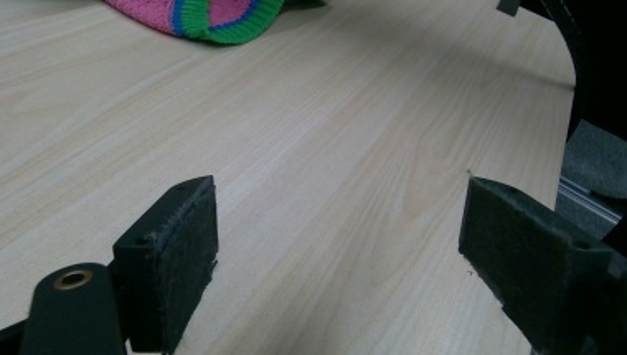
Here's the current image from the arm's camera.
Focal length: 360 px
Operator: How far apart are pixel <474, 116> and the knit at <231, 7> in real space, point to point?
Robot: 0.188 metres
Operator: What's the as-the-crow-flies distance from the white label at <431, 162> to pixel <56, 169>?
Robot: I don't see the white label anywhere in the frame.
